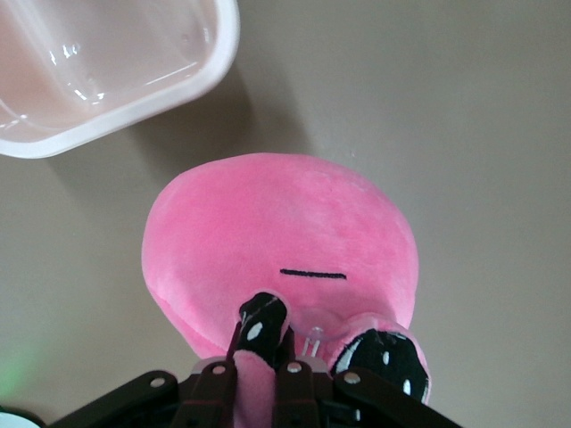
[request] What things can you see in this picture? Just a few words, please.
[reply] Pink plush toy, white container, black gripper
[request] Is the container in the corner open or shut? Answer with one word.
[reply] Open
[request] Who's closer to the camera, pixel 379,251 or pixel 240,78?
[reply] Pixel 379,251 is in front.
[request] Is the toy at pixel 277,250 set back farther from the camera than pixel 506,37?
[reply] no
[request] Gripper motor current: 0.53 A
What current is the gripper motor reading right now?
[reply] 0.53 A
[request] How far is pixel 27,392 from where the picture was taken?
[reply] Roughly 20.6 in from the viewpoint.
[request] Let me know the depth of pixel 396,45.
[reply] 15.7 in.
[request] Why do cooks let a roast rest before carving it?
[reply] Resting helps the meat hold on to its juices when it is cut.
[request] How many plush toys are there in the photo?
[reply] There is one plush toy.
